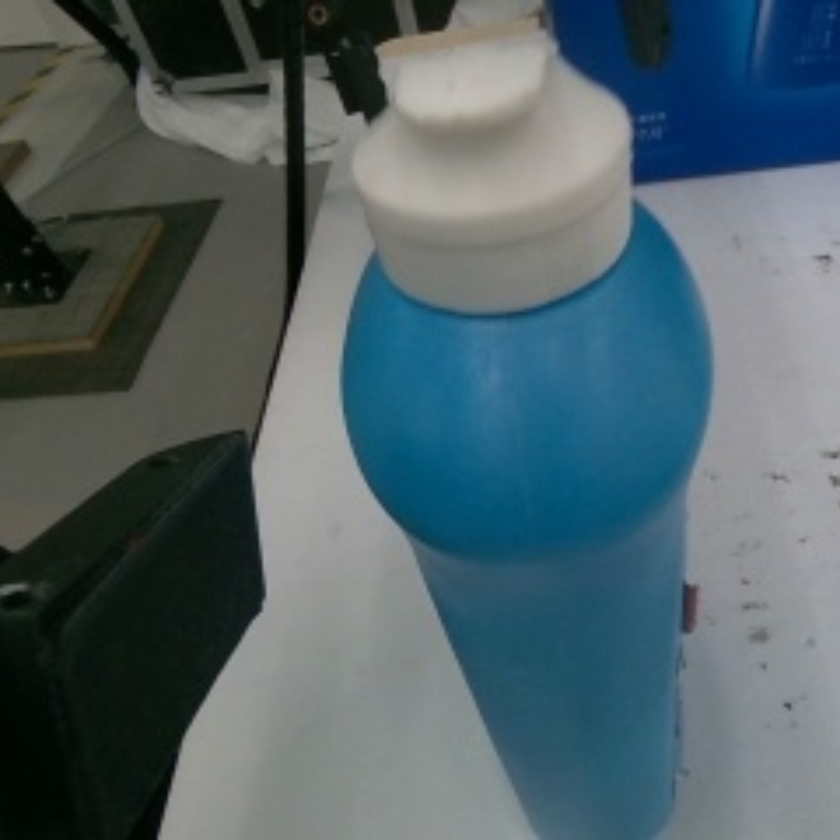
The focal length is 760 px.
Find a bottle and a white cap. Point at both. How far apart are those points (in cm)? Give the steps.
Bottle: pixel (530, 351), depth ≈ 8.7 cm
White cap: pixel (491, 155), depth ≈ 7.7 cm
Gap in the image plane ≈ 1.9 cm
Depth gap = 8.7 − 7.7 = 1.0 cm
Total distance = √(gap in the image plane² + depth gap²) = √(1.9² + 1.0²) = 2.1 cm
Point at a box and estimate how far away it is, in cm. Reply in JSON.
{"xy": [761, 82], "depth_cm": 37.1}
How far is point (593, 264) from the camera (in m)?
0.086
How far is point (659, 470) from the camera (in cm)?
9.3
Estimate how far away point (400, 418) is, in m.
0.092
